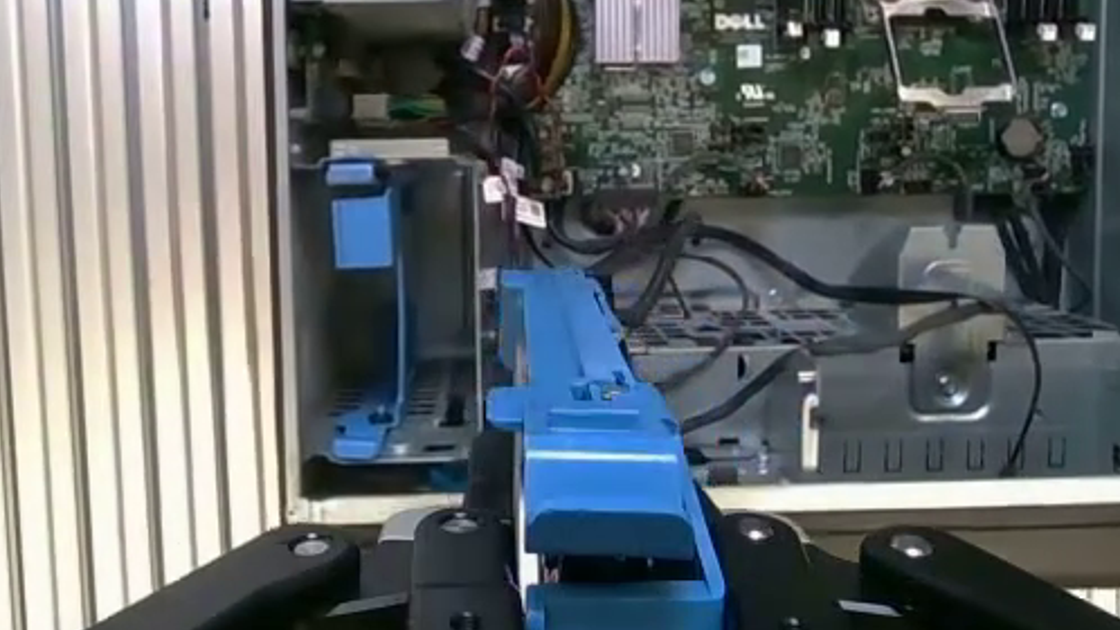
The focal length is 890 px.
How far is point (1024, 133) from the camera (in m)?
0.48
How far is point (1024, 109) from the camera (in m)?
0.49
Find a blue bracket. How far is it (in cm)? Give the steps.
Pixel: (610, 498)
Endpoints: (522, 501), (688, 471)
Apparent span = sqrt((688 - 522)^2 + (501 - 471)^2) = 169 px
Physical span: about 2.1 cm
Depth = focal length * physical span / apparent span = 890 * 2.1 / 169 = 11.1 cm
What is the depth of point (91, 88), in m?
0.51
